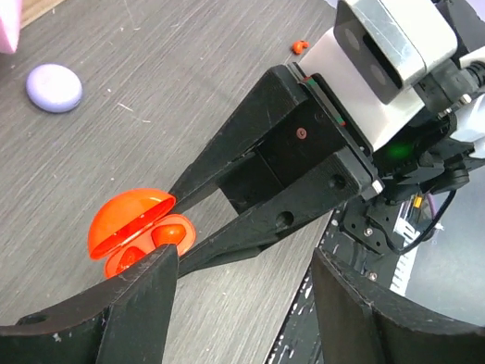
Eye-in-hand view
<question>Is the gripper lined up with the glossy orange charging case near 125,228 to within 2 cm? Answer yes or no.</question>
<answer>No.</answer>
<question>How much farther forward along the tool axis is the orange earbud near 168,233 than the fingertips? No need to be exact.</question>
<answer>Approx. 2 cm.</answer>
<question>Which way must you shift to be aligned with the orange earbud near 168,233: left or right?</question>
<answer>Should be left.</answer>
